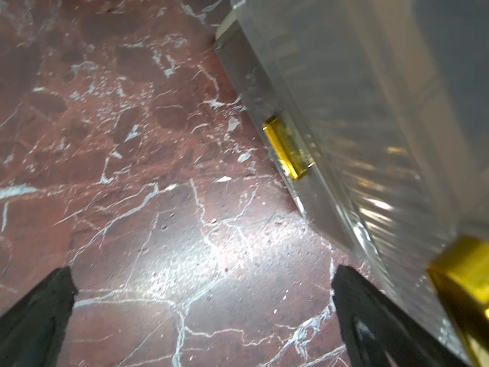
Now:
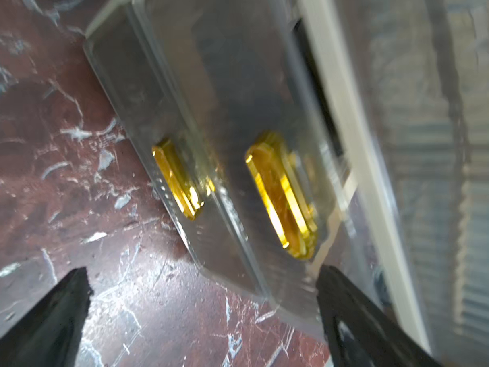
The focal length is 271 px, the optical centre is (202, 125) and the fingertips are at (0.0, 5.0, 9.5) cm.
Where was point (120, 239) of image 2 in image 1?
[240, 185]
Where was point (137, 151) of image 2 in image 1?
[254, 123]
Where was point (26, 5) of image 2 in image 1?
[185, 12]
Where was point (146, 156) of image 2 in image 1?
[260, 128]
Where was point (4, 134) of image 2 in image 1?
[171, 102]
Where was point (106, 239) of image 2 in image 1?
[230, 183]
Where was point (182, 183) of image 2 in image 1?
[287, 152]
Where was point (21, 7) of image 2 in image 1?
[182, 14]
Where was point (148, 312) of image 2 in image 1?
[258, 244]
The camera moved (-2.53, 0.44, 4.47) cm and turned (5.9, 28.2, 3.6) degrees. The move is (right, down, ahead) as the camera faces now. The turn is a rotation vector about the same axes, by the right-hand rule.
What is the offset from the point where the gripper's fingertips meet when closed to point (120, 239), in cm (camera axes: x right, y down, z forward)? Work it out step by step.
Same point in image 1: (240, 185)
Lens distortion: small, but non-square pixels can throw off triangulation
Depth ≈ 19.7 cm
Right of the camera ≈ -6.0 cm
Down from the camera ≈ 7.8 cm
From the fingertips = (right, down, depth) - fingertips = (-6.0, 7.8, 19.7) - (0.0, 5.0, 9.5) = (-6.0, 2.8, 10.2) cm
If I closed now, would that point be between the fingertips? no
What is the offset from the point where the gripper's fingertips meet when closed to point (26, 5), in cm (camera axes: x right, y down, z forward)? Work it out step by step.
Same point in image 1: (185, 12)
Lens distortion: small, but non-square pixels can throw off triangulation
Depth ≈ 17.1 cm
Right of the camera ≈ -11.1 cm
Down from the camera ≈ -7.1 cm
From the fingertips = (right, down, depth) - fingertips = (-11.1, -7.1, 17.1) - (0.0, 5.0, 9.5) = (-11.1, -12.1, 7.6) cm
If I closed now, would that point be between the fingertips? no
